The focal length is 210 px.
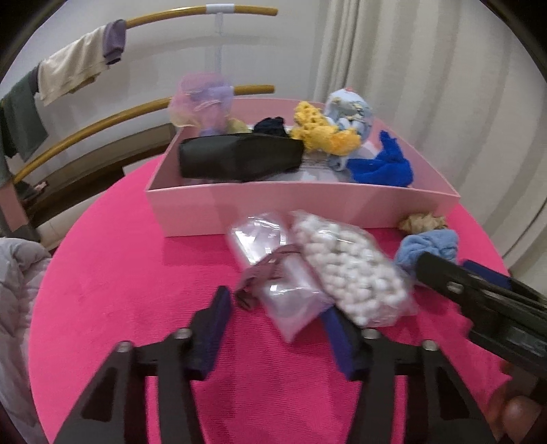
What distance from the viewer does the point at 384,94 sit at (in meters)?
0.788

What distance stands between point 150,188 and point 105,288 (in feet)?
0.267

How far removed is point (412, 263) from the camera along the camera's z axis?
12.4 centimetres

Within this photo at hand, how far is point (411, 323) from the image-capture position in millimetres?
119

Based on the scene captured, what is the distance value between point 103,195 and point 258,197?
195 millimetres

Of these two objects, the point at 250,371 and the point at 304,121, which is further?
the point at 304,121

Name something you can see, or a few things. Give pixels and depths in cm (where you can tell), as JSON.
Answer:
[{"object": "dark ribbon", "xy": [270, 270], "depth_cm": 10.8}, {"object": "clear cotton swab bag", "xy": [345, 270]}, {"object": "pink table", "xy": [113, 273], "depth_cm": 12.7}]

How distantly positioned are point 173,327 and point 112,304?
0.172 feet

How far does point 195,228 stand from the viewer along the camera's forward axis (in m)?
0.144

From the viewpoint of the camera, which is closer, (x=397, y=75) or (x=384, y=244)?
(x=384, y=244)

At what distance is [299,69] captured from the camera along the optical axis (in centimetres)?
113.0

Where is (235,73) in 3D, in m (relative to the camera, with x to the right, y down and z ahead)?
(-0.231, -1.005, 1.010)

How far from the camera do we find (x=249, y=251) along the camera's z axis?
0.116 m

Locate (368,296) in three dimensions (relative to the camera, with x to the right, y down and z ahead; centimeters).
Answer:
(4.2, 2.6, 8.6)

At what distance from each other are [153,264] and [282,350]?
0.105 m

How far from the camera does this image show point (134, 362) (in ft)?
0.198

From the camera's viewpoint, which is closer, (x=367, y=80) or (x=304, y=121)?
(x=304, y=121)

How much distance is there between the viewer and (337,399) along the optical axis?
8.9 cm
